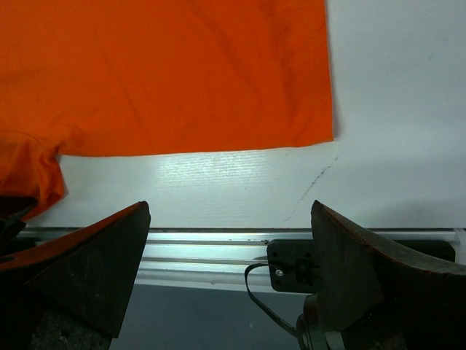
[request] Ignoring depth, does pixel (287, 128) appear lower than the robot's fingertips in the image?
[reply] No.
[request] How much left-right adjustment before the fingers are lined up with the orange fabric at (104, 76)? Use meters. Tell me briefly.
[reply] Approximately 0.165 m to the left.
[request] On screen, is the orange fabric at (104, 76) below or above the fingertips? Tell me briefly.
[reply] In the image, the orange fabric at (104, 76) is above the fingertips.
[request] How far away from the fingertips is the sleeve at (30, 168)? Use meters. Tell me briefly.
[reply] Close to 0.422 m.
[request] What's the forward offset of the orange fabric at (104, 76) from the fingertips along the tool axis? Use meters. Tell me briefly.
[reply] That'd be 0.237 m.
